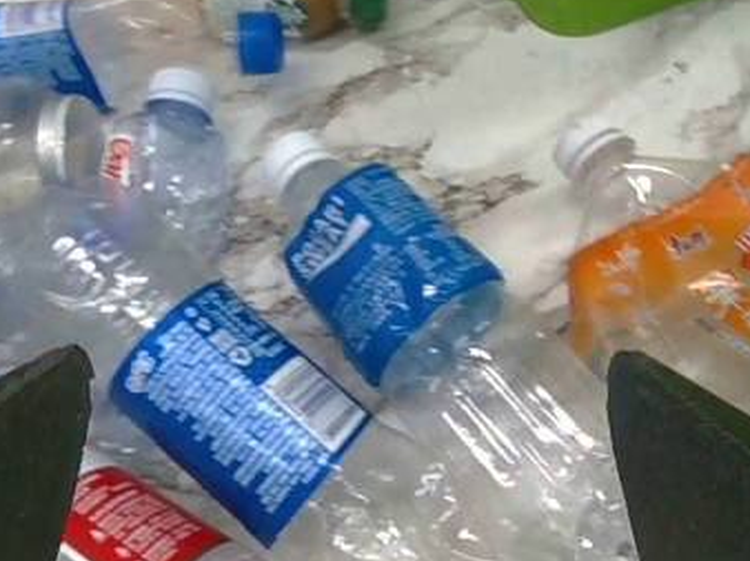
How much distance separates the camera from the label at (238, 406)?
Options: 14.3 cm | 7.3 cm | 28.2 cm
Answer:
28.2 cm
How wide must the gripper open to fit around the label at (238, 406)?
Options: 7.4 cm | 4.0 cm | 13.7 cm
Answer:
7.4 cm
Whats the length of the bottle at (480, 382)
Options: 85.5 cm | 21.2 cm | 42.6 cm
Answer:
21.2 cm
